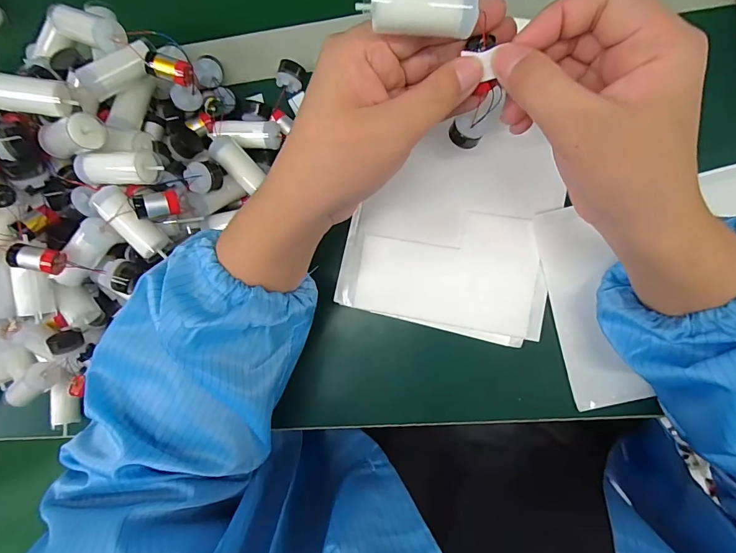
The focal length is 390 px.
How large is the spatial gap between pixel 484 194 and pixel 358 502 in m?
0.24

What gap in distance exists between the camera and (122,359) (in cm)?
24.8

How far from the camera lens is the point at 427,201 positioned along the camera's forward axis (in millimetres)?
302

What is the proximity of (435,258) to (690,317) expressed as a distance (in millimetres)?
160

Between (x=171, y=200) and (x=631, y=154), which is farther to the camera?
(x=171, y=200)

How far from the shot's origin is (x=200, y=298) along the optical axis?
0.719 feet

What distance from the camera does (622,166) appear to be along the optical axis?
0.18m

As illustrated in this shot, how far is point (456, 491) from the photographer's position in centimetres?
29.4

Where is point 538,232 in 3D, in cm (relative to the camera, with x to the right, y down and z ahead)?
(12.9, -3.3, 29.3)

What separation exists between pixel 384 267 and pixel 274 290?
0.10 m

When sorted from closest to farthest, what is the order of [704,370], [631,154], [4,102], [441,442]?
[631,154] → [704,370] → [4,102] → [441,442]

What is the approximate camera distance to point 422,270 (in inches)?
12.21

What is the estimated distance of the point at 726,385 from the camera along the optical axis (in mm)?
200

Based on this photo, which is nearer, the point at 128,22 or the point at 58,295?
the point at 58,295

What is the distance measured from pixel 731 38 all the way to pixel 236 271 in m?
0.39

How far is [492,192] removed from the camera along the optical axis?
0.29m

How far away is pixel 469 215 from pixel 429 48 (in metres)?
0.13

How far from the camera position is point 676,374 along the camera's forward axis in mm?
217

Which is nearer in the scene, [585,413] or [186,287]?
[186,287]

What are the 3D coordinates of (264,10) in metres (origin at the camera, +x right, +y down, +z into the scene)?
(-0.179, -0.458, 0.669)

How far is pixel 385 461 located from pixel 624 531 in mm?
159

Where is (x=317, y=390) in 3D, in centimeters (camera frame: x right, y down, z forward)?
(-4.2, 9.4, 32.1)

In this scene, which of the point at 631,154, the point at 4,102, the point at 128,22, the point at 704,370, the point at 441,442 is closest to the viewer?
the point at 631,154
